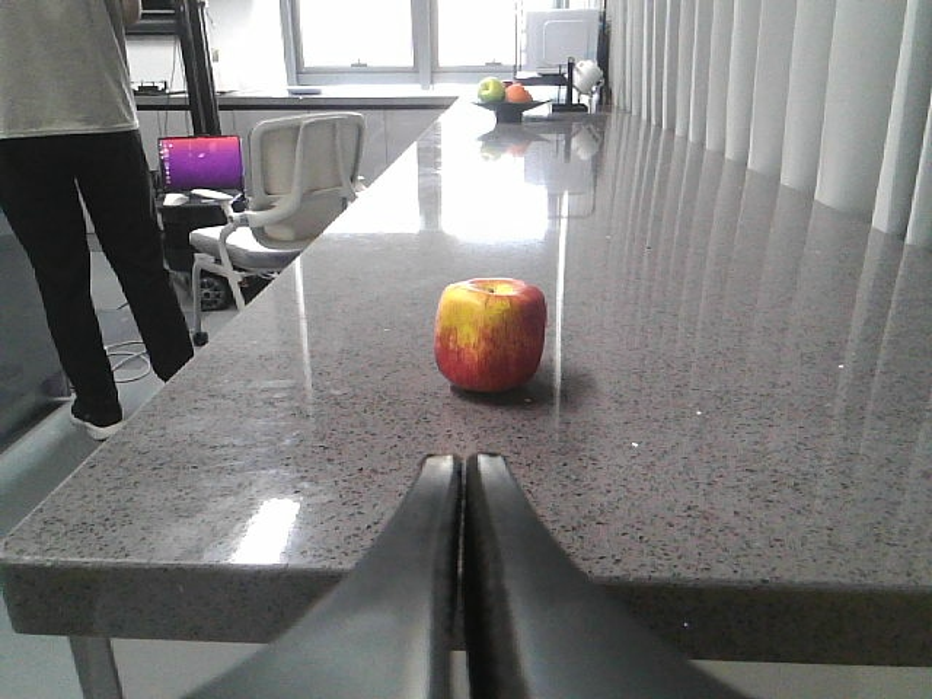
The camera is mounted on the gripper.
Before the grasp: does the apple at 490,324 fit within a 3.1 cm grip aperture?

no

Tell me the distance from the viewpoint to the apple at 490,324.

Approximately 40.8 cm.

